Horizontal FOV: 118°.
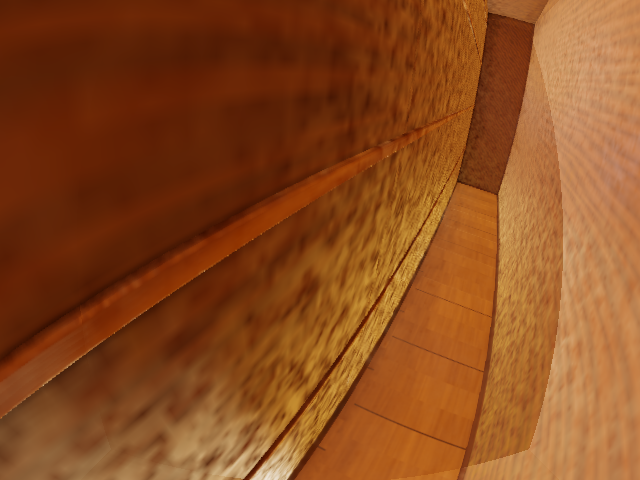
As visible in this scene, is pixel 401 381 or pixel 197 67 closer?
pixel 197 67

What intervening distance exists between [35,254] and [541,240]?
149.0 cm

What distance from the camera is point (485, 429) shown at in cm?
85.9

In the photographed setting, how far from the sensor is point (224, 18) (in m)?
0.146

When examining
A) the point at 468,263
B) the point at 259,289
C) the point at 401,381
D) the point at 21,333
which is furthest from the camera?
the point at 468,263

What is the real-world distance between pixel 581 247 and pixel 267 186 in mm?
913

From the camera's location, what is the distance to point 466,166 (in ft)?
11.083

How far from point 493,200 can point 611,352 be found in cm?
316.4

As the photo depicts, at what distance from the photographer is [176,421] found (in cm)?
22.9

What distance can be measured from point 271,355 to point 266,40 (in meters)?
0.340

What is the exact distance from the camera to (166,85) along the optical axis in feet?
0.444

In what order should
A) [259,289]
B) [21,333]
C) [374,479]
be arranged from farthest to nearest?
[374,479] → [259,289] → [21,333]

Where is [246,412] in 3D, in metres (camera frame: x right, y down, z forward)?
(-0.097, 0.227, 0.356)

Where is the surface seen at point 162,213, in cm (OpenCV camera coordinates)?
(-9.2, -1.6, 16.5)

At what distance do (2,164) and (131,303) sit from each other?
10.3 centimetres

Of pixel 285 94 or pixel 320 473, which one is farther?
pixel 320 473

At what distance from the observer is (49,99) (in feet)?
0.277

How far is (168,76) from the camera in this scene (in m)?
0.134

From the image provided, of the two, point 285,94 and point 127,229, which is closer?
point 127,229

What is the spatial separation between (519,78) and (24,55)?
3837 mm

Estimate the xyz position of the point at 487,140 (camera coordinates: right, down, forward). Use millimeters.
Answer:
(1947, -1156, 3111)

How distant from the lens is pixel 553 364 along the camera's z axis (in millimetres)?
608

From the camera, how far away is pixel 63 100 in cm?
9.0
